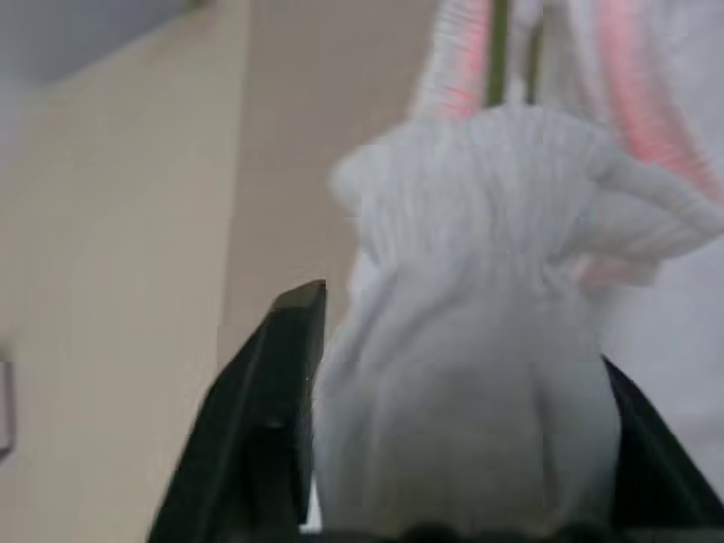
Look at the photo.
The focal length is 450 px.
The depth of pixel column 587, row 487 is 6 cm.
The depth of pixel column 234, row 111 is 43 cm.
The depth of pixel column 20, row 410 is 34 cm.
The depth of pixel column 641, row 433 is 6 cm.
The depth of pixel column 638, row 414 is 6 cm.
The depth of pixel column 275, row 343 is 7 cm.
